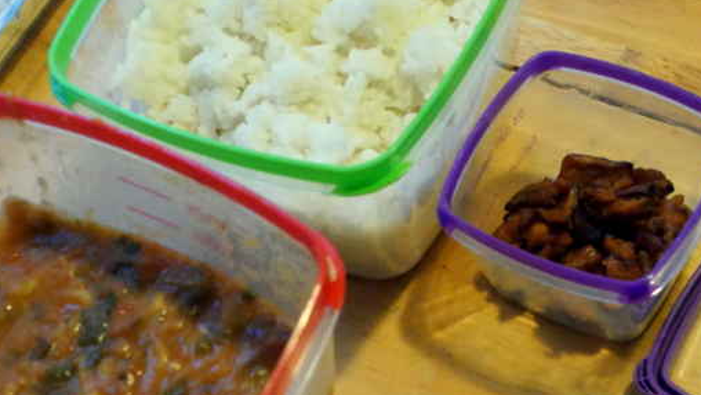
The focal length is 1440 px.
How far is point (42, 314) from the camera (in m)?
0.576
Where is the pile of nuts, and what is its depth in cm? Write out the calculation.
Pixel: (596, 217)
Edges: (504, 217), (690, 214)
Size in the image = √((690 - 504)² + (217 - 214)²) = 186 px
True size ≈ 7.9 cm
Distance from the camera = focal length × true size / size in the image = 1440 × 7.9 / 186 = 61.2 cm
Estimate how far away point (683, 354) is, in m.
0.616
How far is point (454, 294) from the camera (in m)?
0.640
